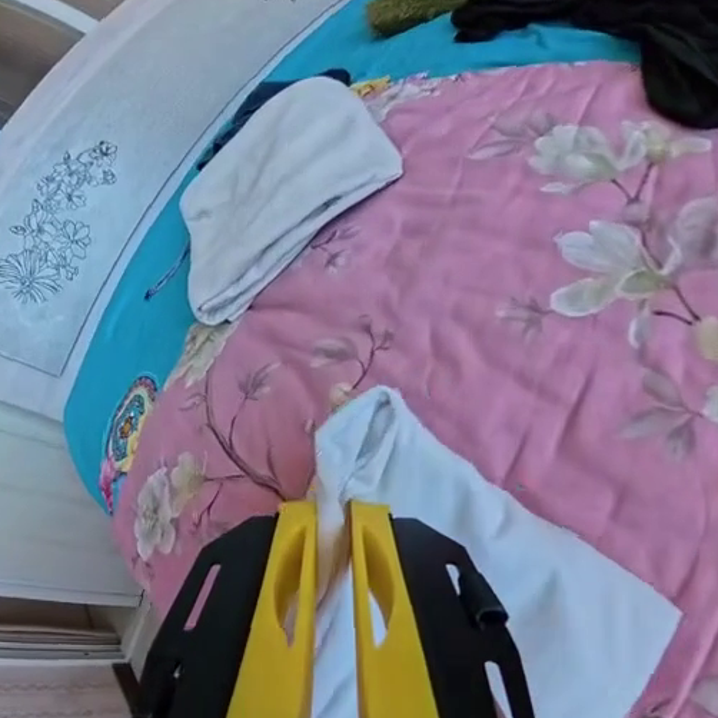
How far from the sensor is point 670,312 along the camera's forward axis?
0.221 meters

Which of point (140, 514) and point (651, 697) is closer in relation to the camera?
point (651, 697)

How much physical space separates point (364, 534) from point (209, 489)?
12.30 inches

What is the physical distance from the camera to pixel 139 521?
0.420m

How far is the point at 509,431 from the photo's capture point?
239mm

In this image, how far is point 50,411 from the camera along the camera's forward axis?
0.798 m

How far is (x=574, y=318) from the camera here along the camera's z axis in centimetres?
25.3

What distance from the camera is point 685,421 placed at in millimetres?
188

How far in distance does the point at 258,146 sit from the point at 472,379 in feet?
1.412

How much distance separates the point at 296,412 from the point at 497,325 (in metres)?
0.175

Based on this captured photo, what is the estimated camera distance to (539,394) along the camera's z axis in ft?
0.791

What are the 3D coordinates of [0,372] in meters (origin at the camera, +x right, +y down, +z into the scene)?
(-0.806, -0.044, 0.714)

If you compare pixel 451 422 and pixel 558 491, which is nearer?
pixel 558 491

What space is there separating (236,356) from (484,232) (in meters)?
0.277

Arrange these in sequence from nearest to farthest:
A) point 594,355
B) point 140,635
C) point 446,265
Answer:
point 594,355 < point 446,265 < point 140,635

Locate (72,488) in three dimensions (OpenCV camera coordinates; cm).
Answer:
(-88.5, 33.0, 99.6)

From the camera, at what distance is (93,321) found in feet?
2.755

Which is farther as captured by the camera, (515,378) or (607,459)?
(515,378)

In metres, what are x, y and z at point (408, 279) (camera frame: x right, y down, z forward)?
(0.041, -0.068, 0.345)

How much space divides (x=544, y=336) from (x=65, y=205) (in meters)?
0.979

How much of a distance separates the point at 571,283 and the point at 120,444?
2.072 feet

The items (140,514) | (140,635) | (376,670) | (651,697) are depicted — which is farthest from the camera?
(140,635)

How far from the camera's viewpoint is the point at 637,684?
4.91 inches
